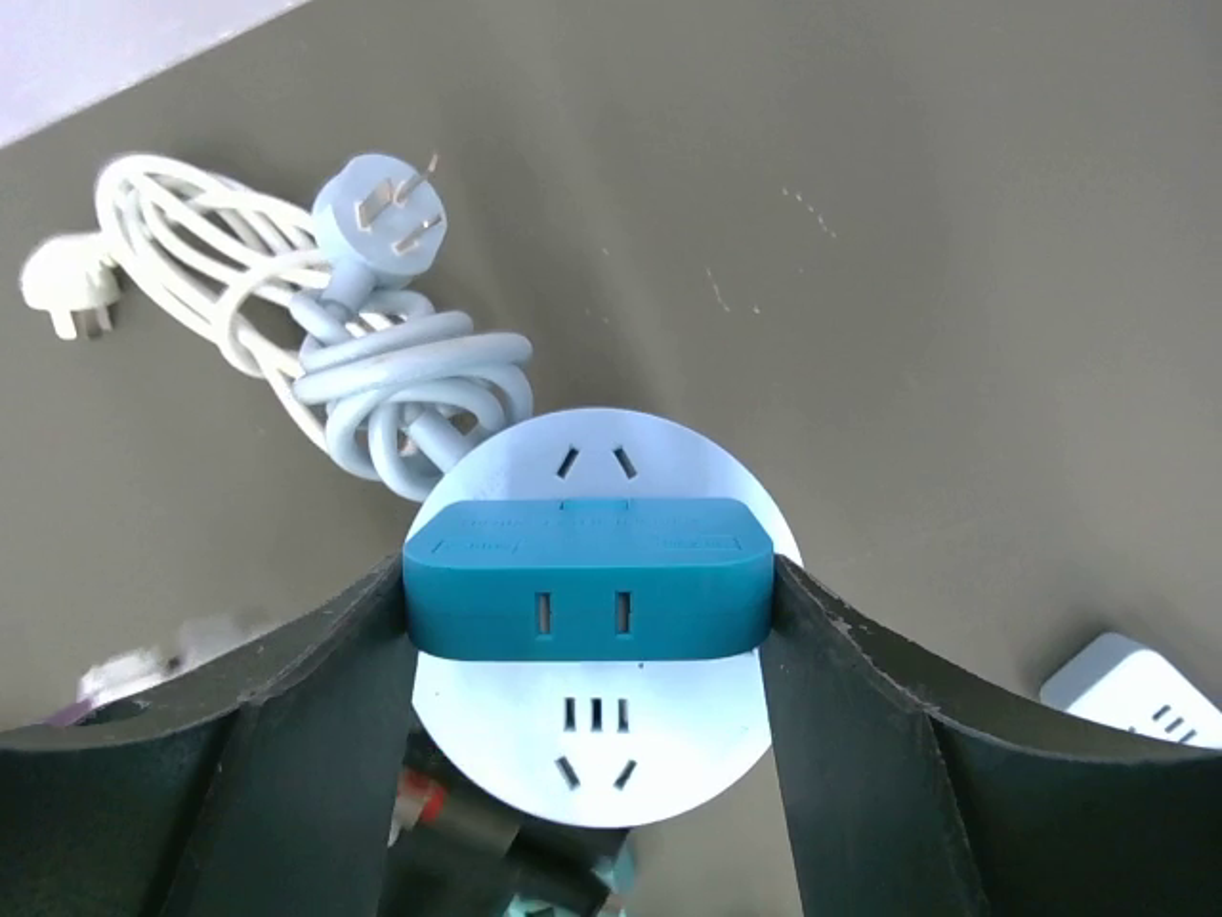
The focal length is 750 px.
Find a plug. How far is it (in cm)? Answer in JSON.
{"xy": [69, 285], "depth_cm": 31.9}
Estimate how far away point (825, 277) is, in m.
0.302
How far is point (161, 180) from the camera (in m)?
0.305
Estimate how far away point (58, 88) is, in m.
0.323
